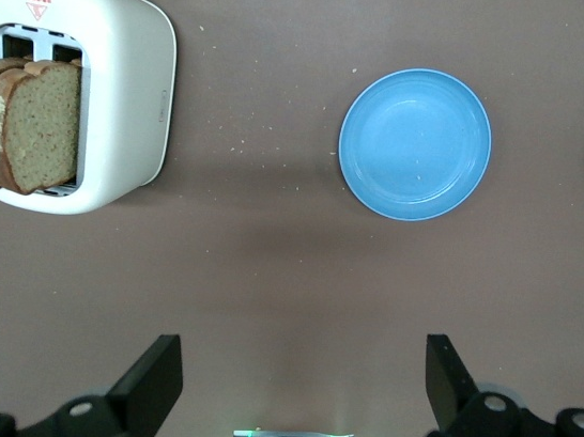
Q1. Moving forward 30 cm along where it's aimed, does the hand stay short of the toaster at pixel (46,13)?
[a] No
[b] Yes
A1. a

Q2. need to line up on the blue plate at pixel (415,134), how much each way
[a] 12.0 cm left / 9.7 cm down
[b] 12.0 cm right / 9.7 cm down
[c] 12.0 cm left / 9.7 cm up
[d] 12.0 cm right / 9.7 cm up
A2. d

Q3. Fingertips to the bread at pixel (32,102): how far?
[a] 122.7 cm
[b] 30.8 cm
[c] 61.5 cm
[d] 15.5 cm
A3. b

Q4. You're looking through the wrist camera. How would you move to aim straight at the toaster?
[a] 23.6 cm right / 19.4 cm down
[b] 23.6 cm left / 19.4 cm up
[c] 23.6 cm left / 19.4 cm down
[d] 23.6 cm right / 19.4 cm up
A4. b

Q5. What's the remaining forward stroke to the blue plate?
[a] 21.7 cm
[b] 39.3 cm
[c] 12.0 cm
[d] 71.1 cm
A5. b

